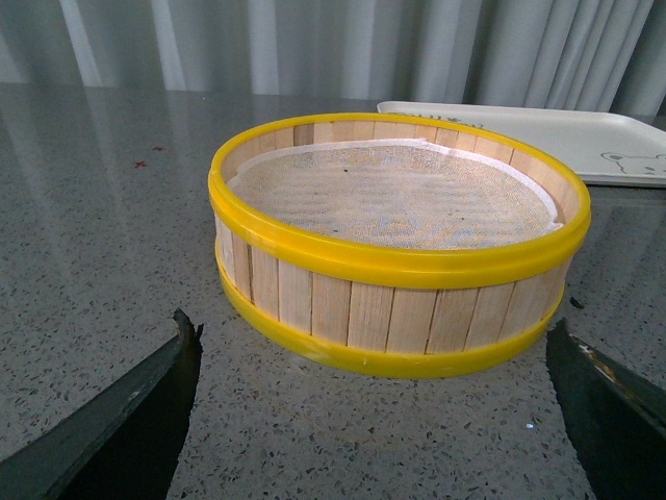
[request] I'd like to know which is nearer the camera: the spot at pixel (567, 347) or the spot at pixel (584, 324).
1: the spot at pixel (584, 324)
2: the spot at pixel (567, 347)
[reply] 2
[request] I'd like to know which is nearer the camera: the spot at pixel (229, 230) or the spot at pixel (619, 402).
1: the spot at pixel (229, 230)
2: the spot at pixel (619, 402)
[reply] 2
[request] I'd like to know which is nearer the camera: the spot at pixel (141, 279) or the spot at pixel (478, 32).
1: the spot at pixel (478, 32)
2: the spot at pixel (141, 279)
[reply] 2
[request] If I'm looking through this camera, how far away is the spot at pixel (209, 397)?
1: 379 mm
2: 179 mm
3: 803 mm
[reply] 2
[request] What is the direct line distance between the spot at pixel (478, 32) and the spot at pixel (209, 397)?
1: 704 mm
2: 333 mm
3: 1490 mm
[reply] 1
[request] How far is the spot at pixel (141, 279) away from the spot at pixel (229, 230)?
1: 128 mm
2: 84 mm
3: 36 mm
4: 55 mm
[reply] 2
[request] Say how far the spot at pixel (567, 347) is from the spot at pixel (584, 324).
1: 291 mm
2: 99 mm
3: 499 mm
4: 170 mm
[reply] 4
